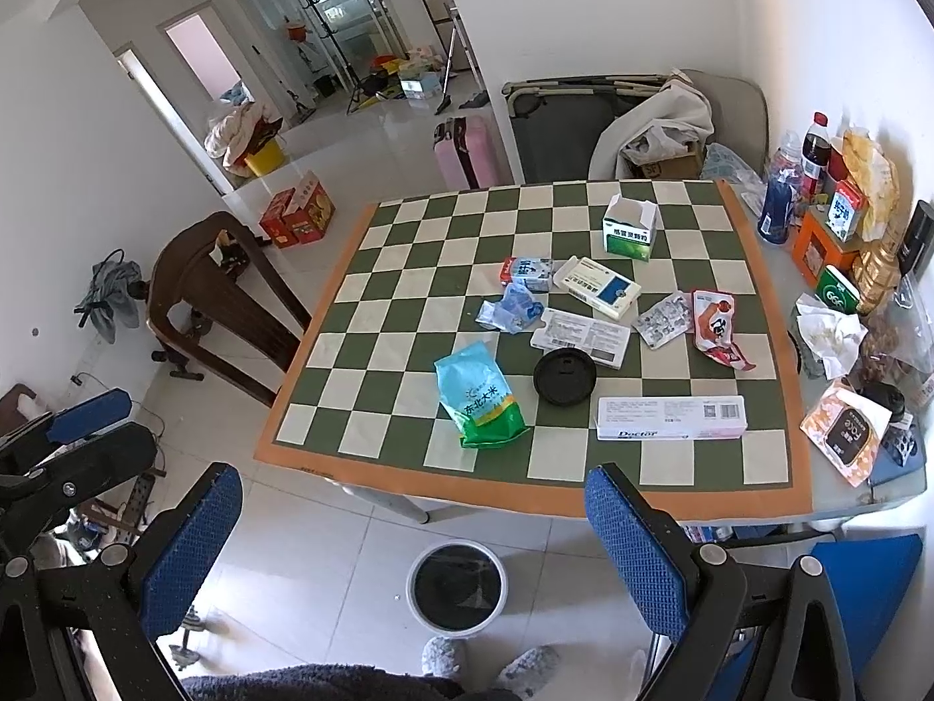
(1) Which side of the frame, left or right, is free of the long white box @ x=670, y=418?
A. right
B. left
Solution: B.
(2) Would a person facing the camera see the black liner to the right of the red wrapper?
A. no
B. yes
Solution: B.
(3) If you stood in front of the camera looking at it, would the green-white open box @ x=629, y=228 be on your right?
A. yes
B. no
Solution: B.
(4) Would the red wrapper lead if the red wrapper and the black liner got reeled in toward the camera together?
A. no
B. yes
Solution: B.
